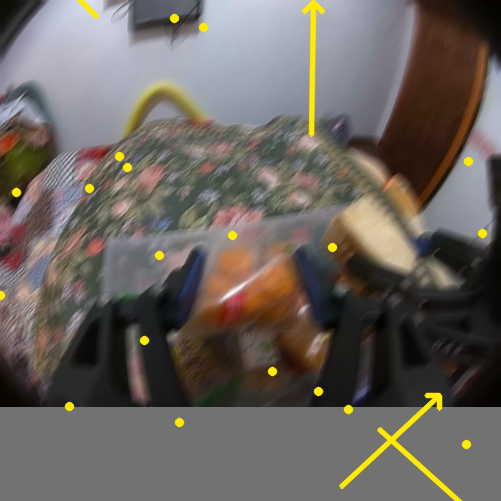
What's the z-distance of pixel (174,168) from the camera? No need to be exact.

about 275 millimetres

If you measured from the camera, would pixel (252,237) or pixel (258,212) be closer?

pixel (252,237)

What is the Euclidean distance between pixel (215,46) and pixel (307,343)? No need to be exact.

about 1284 millimetres

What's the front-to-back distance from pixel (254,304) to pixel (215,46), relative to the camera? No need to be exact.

about 743 millimetres

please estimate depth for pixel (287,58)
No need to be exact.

about 1003 millimetres

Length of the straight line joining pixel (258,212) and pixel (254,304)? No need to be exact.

about 148 millimetres

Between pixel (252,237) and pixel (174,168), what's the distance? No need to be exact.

about 192 millimetres

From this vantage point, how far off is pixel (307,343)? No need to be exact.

about 102 millimetres

